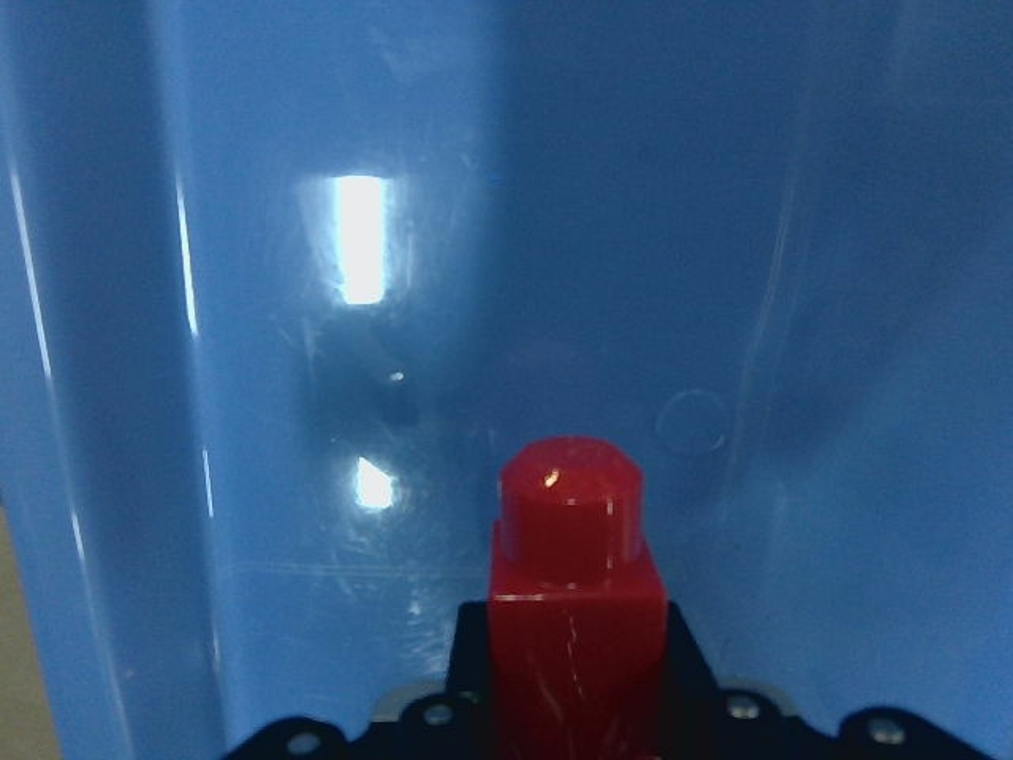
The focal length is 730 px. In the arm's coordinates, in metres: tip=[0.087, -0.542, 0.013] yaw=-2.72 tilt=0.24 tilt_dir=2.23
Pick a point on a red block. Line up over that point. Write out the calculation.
Red block: at (578, 600)
Spot straight below the gripper: (557, 594)
Error right in the image ≈ -0.001 m
Error up in the image ≈ 0.029 m
Image right, in the arm's axes = (cos(yaw), sin(yaw)) = (cos(-2.72), sin(-2.72)) = (-0.912, -0.409)
Image up, in the arm's axes = (-sin(yaw), cos(yaw)) = (0.409, -0.912)
Move = error right × image right + error up × image up = -0.001 × (-0.912, -0.409) + 0.029 × (0.409, -0.912) = (0.013, -0.026) m
Goal = tip + move = (0.087, -0.542) + (0.013, -0.026) = (0.100, -0.568) m
Distance to move = √(0.013² + (-0.026)²) = 0.029 m
Lined up before moving (within 0.02 m)? 0.029 ≥ 0.02, so no
